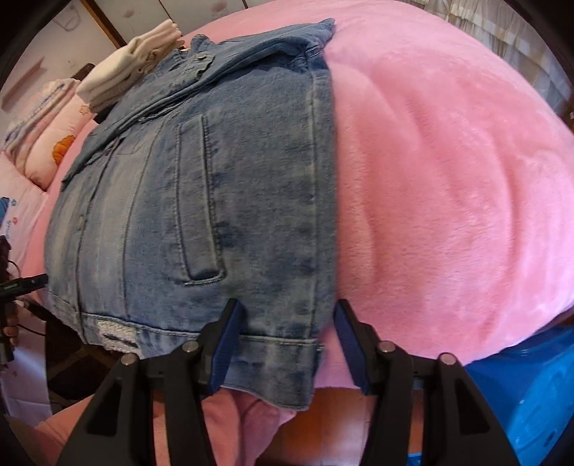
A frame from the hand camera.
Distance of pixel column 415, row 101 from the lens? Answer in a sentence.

The z-distance from the camera to pixel column 415, row 101 is 122mm.

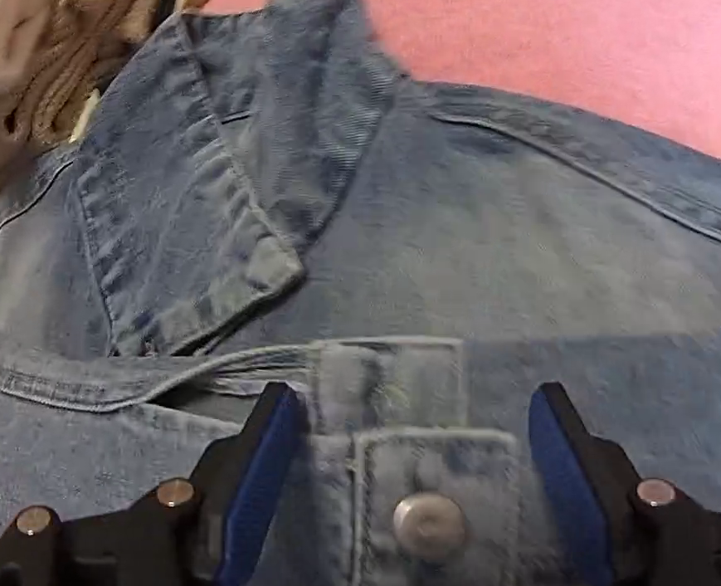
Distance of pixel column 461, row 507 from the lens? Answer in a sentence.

The z-distance from the camera to pixel column 461, row 507 is 108mm.

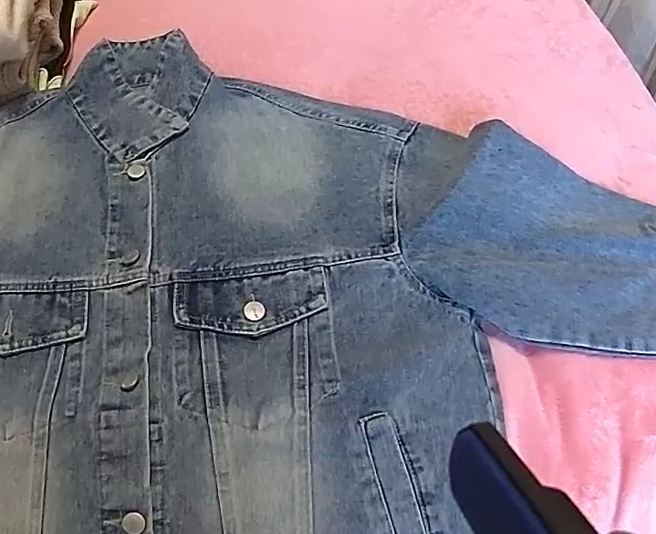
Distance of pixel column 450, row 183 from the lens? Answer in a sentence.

The z-distance from the camera to pixel column 450, row 183 is 499mm.

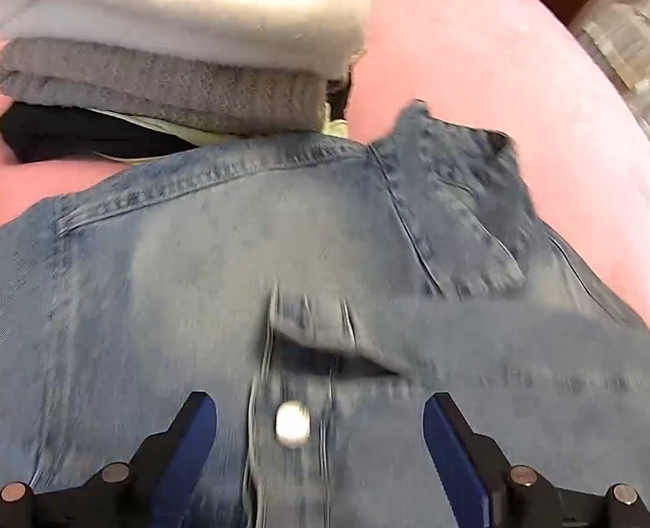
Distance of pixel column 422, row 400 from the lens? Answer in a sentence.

The z-distance from the camera to pixel column 422, row 400 is 205mm.

